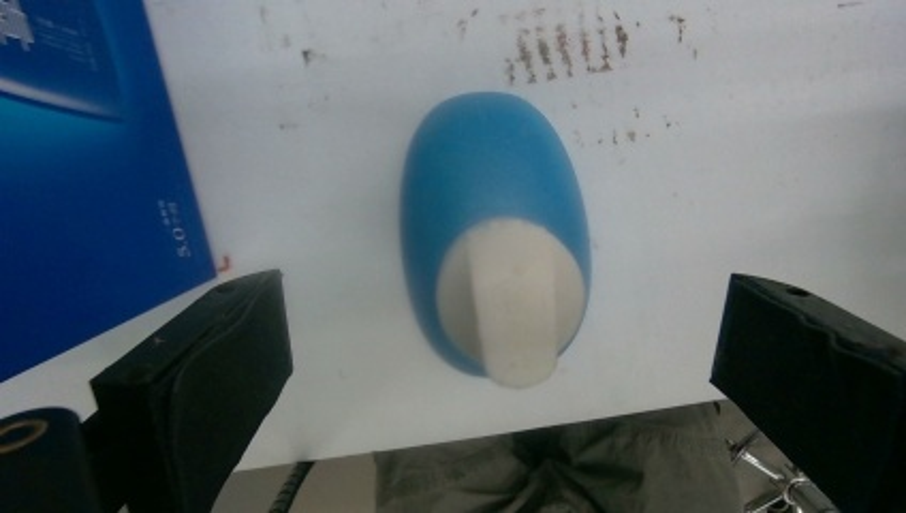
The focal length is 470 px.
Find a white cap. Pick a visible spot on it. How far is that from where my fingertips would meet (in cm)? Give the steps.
Where the fingertips would meet: at (492, 287), depth ~ 11.4 cm
White cap: at (496, 246), depth ~ 9.9 cm
Ahead = object depth - fingertip depth = 9.9 - 11.4 = -1.5 cm
Right of the fingertips ~ 0.0 cm
Down from the fingertips ~ -1.0 cm
Total distance = sqrt(ahead**2 + right**2 + down**2) = sqrt((-1.5)**2 + 0.0**2 + (-1.0)**2) = 1.8 cm
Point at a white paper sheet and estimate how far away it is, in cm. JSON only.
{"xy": [727, 161], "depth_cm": 28.5}
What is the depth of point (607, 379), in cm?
31.1
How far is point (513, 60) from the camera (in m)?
0.268
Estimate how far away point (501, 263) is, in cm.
9.6
